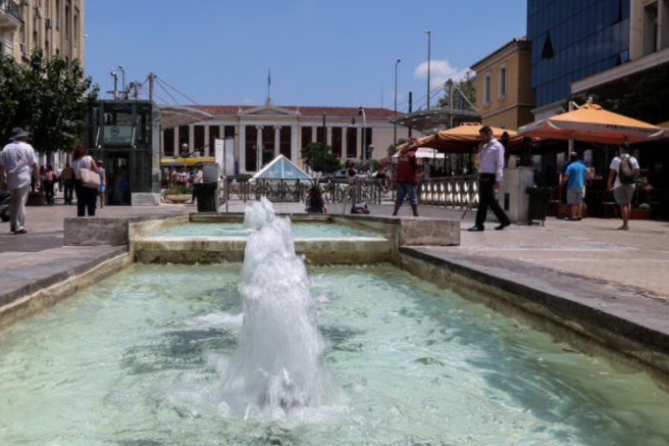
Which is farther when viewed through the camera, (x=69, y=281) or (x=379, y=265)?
(x=379, y=265)

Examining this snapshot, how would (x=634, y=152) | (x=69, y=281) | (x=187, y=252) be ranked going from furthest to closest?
(x=634, y=152)
(x=187, y=252)
(x=69, y=281)

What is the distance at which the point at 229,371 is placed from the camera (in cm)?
482

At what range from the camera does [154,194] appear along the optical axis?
2934cm

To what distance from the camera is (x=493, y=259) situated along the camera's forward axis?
9248 mm

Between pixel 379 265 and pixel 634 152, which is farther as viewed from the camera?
pixel 634 152

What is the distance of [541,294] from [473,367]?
1247mm

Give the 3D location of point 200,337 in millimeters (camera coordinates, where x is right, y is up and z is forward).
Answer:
(-971, -833, 6173)

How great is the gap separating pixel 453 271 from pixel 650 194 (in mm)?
14767

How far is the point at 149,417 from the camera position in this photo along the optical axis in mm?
4099

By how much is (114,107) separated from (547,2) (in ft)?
88.3

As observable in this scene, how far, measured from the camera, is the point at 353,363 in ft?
17.9

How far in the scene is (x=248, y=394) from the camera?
4.42 meters

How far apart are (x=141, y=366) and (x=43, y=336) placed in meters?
1.13

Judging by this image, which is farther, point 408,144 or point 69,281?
point 408,144

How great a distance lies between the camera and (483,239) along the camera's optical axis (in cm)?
1320

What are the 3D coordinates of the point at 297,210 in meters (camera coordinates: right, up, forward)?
(-1.09, 0.36, 25.43)

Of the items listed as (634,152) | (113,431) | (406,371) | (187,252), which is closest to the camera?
(113,431)

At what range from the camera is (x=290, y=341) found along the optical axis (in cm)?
475

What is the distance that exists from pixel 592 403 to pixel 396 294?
168 inches

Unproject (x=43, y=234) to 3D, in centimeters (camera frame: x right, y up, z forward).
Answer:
(-472, -19, 1376)

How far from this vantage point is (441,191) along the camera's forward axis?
28941 millimetres

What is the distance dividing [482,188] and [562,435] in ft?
36.5
